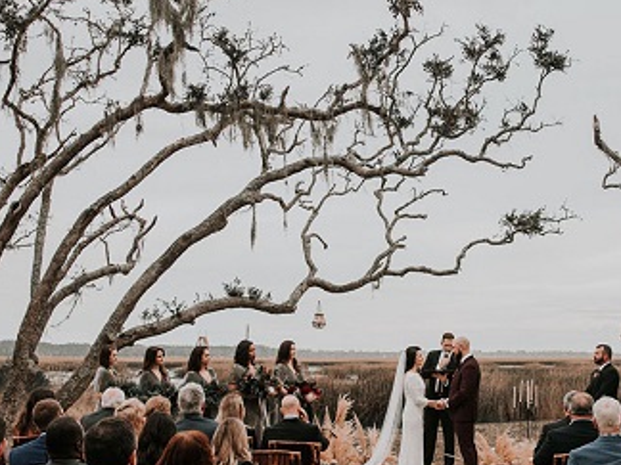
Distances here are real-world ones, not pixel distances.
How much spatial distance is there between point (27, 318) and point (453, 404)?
7.48 metres

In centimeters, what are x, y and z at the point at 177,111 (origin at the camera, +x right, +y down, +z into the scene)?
(-188, -171, 1561)

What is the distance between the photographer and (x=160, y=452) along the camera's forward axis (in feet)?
20.8

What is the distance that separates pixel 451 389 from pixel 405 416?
2.65 feet

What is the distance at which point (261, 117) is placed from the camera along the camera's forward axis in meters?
16.1

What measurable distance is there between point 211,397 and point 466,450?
9.61 feet

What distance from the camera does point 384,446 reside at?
13.5 m

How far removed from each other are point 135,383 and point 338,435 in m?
3.48

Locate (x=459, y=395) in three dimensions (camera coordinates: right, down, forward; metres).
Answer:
(1.62, 1.78, 11.70)

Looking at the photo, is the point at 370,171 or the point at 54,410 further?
the point at 370,171

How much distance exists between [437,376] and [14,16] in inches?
338

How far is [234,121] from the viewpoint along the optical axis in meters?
16.0

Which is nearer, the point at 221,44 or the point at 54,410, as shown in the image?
the point at 54,410

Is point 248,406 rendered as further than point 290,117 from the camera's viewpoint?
No

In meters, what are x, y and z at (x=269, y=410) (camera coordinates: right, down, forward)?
(-0.50, 2.17, 13.18)

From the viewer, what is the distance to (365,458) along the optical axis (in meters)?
14.3

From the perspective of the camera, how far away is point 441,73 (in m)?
17.8

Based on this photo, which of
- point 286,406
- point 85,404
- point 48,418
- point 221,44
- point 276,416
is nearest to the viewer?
point 48,418

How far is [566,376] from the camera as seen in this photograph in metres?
26.7

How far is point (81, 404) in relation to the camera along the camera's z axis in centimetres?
3386

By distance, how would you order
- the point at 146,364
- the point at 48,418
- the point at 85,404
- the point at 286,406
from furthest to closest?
1. the point at 85,404
2. the point at 146,364
3. the point at 286,406
4. the point at 48,418

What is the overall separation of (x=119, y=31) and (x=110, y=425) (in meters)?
13.9

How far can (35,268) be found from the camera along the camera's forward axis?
19.0 metres
